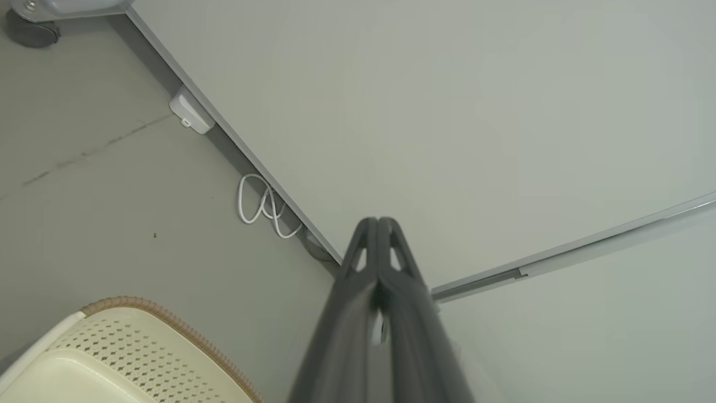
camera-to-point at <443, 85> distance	25.1 inches.
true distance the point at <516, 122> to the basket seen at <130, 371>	30.2 inches.
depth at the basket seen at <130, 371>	17.6 inches.
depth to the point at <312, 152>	30.1 inches.
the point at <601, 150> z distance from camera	25.8 inches.
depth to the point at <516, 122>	25.7 inches.
